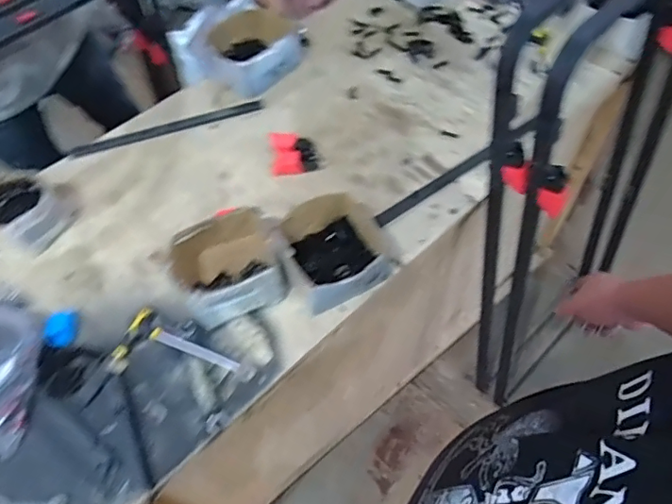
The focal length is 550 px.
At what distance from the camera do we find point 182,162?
1053 mm

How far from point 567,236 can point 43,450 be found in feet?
4.84

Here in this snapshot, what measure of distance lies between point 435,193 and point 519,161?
0.500 ft

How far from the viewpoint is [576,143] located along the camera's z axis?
131.2cm

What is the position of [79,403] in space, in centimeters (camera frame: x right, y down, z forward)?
(-36.4, 21.5, 78.3)

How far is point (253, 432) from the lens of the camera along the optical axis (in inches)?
43.20

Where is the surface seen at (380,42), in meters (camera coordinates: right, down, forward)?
(0.102, -0.478, 1.244)

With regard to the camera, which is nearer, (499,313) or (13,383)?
(13,383)

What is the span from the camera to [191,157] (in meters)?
1.06

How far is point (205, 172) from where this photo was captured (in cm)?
103.4

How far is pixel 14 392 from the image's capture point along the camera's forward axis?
2.525ft

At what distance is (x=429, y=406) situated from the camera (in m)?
1.50

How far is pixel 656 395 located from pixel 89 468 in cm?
69.2

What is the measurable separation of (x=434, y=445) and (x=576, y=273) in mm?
728

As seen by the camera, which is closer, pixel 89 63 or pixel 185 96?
pixel 185 96

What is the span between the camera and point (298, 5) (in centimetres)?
141.8

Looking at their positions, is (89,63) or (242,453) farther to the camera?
(89,63)

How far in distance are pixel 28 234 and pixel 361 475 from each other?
96.9 centimetres

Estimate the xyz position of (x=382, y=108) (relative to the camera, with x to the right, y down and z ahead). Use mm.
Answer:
(94, -289, 1096)

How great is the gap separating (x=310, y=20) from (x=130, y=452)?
0.99 m

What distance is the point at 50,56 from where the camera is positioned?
4.248 ft

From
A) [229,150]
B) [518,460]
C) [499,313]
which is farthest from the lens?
[499,313]

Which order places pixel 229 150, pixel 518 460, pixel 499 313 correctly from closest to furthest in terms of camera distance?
1. pixel 518 460
2. pixel 229 150
3. pixel 499 313
